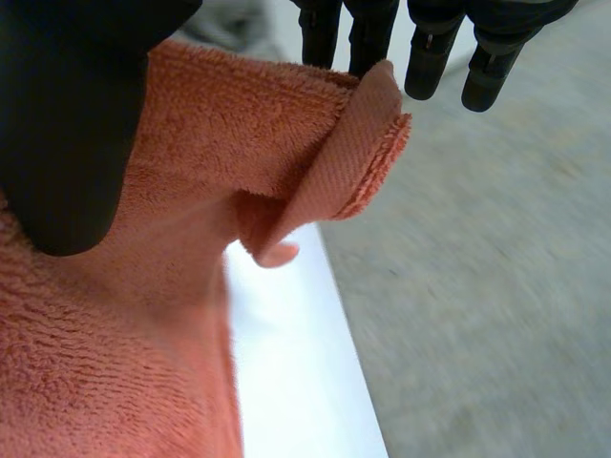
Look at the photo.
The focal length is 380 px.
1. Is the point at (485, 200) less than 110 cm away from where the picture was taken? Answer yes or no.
yes
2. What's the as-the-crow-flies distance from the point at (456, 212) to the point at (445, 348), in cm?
22.4 cm
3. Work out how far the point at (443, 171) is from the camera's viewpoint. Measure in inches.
26.5 in
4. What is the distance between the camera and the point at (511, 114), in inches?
26.0 in
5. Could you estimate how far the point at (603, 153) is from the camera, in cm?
56.2 cm
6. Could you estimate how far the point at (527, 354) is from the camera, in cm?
49.1 cm
